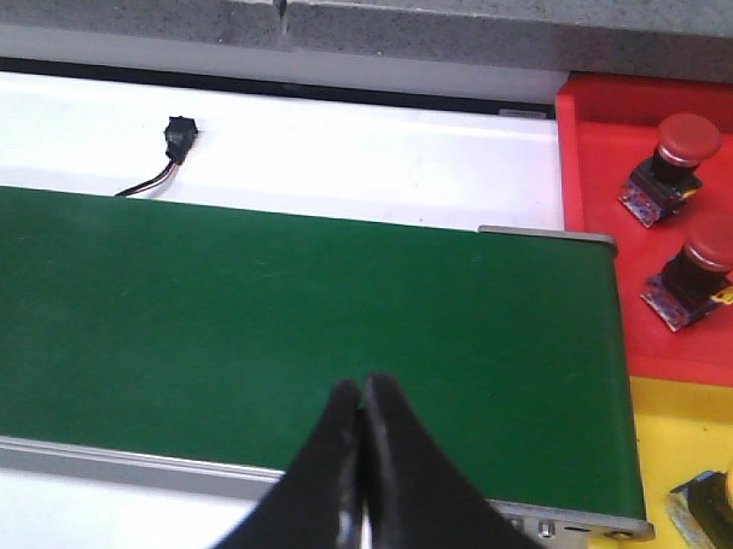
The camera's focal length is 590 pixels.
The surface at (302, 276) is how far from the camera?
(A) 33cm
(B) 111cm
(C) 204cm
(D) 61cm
A
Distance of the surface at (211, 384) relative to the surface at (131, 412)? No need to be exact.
4cm.
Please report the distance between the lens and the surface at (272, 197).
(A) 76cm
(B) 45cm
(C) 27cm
B
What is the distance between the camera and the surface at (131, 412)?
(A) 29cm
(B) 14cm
A
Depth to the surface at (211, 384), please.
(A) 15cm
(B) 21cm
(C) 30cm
C
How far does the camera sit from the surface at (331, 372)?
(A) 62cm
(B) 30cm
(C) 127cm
B
